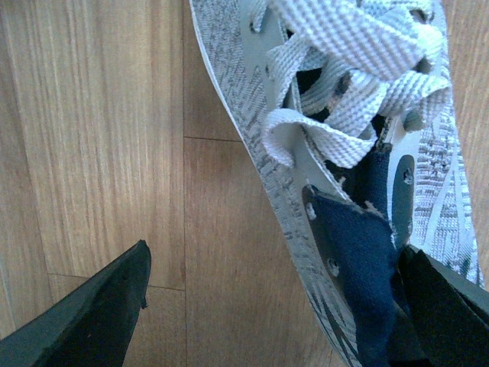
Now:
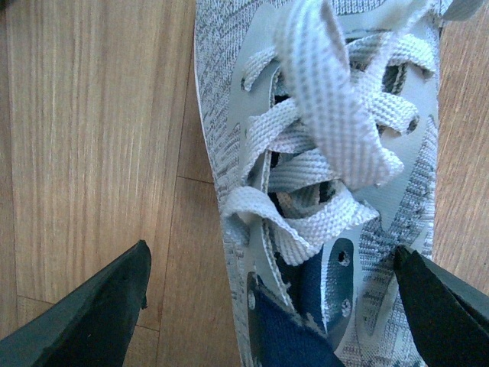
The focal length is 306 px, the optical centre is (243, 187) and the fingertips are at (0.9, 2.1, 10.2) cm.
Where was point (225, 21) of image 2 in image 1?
out of view
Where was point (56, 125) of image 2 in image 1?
[62, 102]
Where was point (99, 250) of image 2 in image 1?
[119, 219]
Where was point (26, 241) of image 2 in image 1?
[49, 220]
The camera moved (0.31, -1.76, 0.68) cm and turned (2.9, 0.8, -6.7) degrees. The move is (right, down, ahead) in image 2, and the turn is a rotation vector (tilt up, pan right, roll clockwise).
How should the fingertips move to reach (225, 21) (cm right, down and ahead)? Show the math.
Same point in image 1: out of view, so can't triangulate
Depth ≈ 9.8 cm
Right of the camera = (x − centre x) × depth ÷ focal length = (225 − 243) × 9.8 ÷ 306 = -0.6 cm
Down from the camera = (y − centre y) × depth ÷ focal length = (21 − 187) × 9.8 ÷ 306 = -5.3 cm
Offset = (right, down, depth) − fingertips = (-0.6, -5.3, 9.8) − (0.9, 2.1, 10.2) = (-1.5, -7.4, -0.4) cm
Between the fingers? no
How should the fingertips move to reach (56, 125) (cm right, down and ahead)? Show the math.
Same point in image 1: (62, 102)
Lens distortion: small
Without the rotation = (62, 102) rotated by (-2.9, -0.8, 6.7) degrees = (69, 97)
Shift in y = 97 − 125 = -28 px
Pixels from centre = 97 − 187 = -90 px
Depth = (focal length × move down − pixels from centre × move ahead) ÷ shift = (306 × (-1.76) − (-90) × 0.68) ÷ (-28) = (-538.56 − (-61.2)) ÷ (-28) = -477.36 ÷ (-28) = 17.0 cm
Right of the camera ≈ -10.5 cm
Down from the camera ≈ -3.5 cm
Offset = (right, down, depth) − fingertips = (-10.5, -3.5, 17.0) − (0.9, 2.1, 10.2) = (-11.4, -5.6, 6.8) cm
Between the fingers? no
